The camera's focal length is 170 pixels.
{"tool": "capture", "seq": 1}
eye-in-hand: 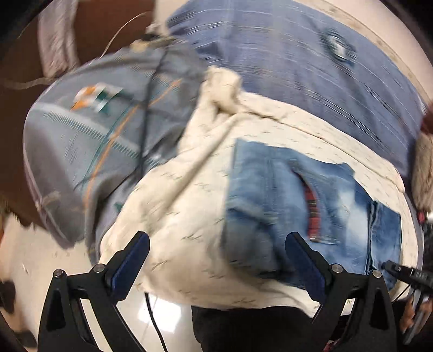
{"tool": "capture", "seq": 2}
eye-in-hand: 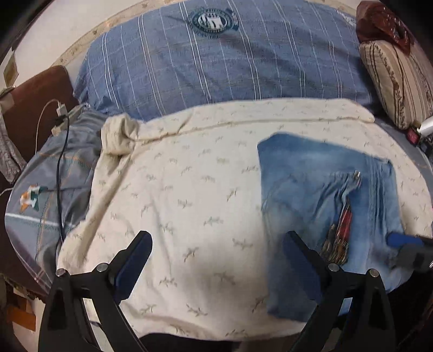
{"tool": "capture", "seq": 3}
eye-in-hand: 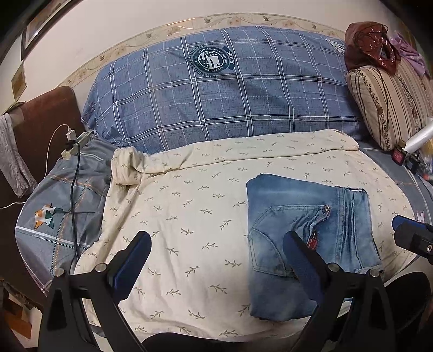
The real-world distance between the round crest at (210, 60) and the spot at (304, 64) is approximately 34.0 centimetres.
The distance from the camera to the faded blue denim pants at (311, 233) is 18.5 centimetres.
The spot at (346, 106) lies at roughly 45.2 centimetres from the camera.
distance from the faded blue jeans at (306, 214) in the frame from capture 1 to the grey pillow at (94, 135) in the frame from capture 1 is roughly 28.2 centimetres
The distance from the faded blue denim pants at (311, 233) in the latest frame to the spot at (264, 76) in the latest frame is 50.9 centimetres.
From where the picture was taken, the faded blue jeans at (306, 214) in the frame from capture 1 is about 18.1 centimetres away.
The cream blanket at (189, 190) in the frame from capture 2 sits 26.4 centimetres from the camera.
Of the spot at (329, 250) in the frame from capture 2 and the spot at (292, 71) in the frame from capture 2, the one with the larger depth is the spot at (292, 71) in the frame from capture 2.
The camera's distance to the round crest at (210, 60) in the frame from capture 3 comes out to 44.1 centimetres.
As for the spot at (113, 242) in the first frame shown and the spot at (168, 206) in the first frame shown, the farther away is the spot at (168, 206) in the first frame shown.
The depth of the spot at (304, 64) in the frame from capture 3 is 42.0 centimetres.
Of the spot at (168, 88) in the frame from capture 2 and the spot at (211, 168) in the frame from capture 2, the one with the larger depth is the spot at (168, 88) in the frame from capture 2.
